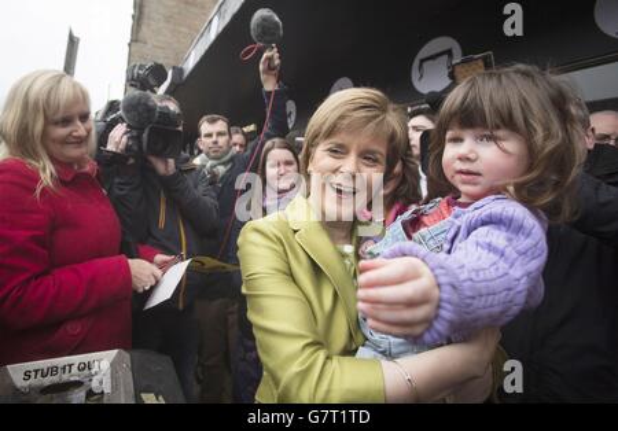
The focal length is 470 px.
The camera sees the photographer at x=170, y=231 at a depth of 176.9 cm.
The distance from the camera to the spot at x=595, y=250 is 148.4 cm.
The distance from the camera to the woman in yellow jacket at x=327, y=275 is 105.5 cm.
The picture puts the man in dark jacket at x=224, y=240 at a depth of 204.7 cm.
